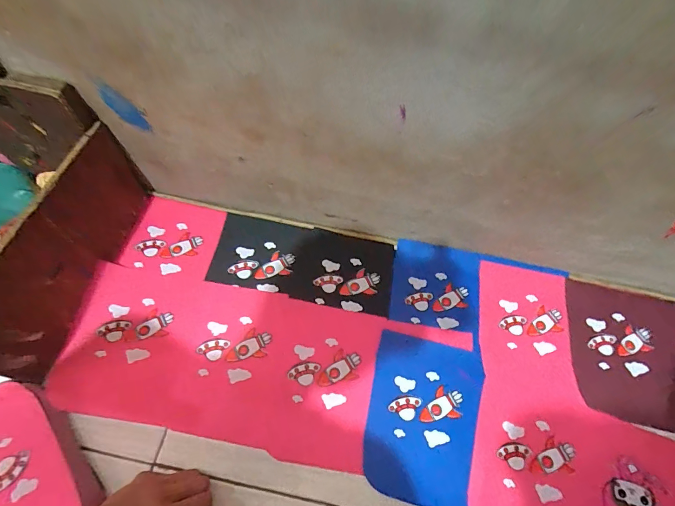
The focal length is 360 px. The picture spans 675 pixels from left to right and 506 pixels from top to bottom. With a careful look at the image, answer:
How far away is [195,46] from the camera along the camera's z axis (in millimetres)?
445

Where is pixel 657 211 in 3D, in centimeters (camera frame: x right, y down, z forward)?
(40.3, -5.2, 45.6)

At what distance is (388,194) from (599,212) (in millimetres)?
281

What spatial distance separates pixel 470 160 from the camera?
44.2 centimetres

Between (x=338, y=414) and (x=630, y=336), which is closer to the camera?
(x=338, y=414)

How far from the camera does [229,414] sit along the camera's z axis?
50.9 centimetres

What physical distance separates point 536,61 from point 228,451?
0.573 m

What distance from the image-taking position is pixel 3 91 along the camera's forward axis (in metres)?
0.504

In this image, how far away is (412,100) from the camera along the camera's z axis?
0.406 meters

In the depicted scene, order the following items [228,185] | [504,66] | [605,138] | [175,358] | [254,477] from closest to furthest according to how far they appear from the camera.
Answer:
[504,66] → [605,138] → [254,477] → [175,358] → [228,185]

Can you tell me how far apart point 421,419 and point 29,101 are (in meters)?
0.715

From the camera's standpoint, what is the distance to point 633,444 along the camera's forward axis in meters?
0.508

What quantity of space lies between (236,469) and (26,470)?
270 mm

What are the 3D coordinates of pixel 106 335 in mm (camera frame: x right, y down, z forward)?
(-358, 127, 560)

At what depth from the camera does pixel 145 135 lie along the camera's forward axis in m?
0.589

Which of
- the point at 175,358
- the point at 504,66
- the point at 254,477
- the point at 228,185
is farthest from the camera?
the point at 228,185

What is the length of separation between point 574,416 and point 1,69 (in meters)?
0.965

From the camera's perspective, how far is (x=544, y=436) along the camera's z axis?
509mm

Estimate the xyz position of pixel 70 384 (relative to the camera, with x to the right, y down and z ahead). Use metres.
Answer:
(-0.386, 0.191, 0.523)

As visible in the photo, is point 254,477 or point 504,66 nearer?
point 504,66

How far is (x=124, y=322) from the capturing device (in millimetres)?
572

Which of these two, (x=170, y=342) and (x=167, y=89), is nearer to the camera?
(x=167, y=89)

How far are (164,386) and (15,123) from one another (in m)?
0.464
